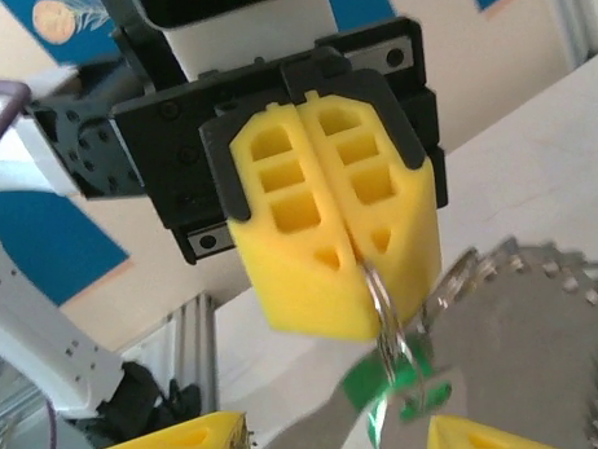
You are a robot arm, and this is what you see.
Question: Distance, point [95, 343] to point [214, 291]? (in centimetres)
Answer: ~35.6 cm

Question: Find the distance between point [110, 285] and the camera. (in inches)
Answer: Point [110, 285] sits about 32.8 in away.

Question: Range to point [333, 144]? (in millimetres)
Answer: Depth: 128 mm.

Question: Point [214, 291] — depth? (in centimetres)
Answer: It's 87.0 cm away.

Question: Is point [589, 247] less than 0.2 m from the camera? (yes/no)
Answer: no

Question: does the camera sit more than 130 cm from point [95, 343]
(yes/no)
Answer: no

